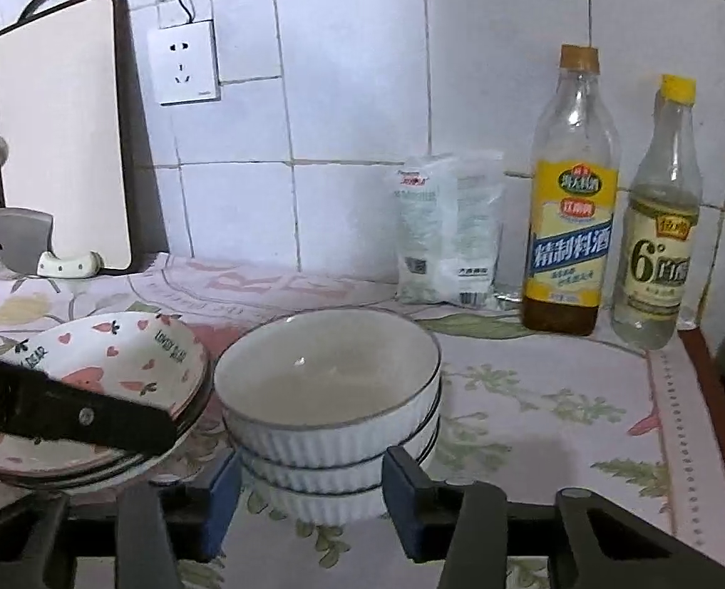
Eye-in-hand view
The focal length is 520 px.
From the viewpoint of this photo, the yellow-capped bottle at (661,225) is 0.405 meters away.
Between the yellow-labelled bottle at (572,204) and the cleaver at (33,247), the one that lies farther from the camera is the cleaver.
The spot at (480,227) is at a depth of 0.493 meters.
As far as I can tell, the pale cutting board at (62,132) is 0.588 meters from the camera.
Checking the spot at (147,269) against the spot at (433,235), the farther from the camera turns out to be the spot at (147,269).
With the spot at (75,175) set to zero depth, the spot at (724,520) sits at -0.334 meters.
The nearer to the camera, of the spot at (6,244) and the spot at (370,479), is the spot at (370,479).
